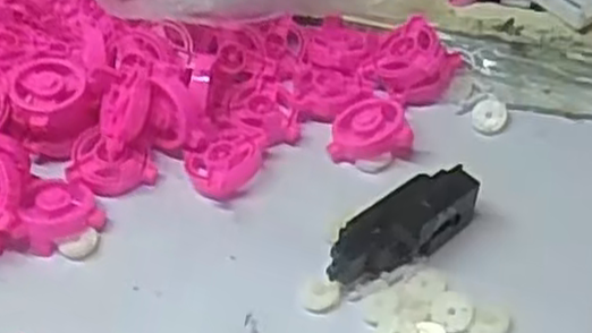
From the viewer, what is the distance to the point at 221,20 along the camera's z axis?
0.56m

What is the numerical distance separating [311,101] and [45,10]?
213 millimetres

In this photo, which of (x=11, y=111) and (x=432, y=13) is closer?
(x=11, y=111)

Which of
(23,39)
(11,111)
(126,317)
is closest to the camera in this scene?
(126,317)

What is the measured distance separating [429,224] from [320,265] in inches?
2.74

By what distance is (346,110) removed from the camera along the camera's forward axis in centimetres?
56.4

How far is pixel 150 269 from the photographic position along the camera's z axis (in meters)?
0.50

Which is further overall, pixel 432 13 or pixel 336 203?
pixel 432 13

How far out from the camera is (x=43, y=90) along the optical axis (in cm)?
54.4

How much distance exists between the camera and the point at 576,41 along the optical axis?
0.58 m

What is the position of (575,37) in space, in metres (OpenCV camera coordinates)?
(0.193, -0.089, 0.580)

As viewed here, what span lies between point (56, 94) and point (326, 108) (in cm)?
17.4

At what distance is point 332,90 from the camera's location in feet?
1.85

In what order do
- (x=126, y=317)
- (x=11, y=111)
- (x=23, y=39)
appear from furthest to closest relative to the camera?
(x=23, y=39) > (x=11, y=111) > (x=126, y=317)

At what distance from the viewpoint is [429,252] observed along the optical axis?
19.12 inches

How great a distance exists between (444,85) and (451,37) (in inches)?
1.84

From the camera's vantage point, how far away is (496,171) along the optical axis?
0.53 m

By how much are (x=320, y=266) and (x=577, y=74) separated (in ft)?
0.74

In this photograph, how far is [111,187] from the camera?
1.758 feet

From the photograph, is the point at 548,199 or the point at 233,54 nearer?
the point at 548,199

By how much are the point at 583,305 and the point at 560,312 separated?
0.047 ft

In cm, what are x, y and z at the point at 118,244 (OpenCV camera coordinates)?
(-10.9, 4.8, 51.9)

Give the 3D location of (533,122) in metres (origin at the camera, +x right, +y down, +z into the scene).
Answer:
(0.156, -0.029, 0.552)
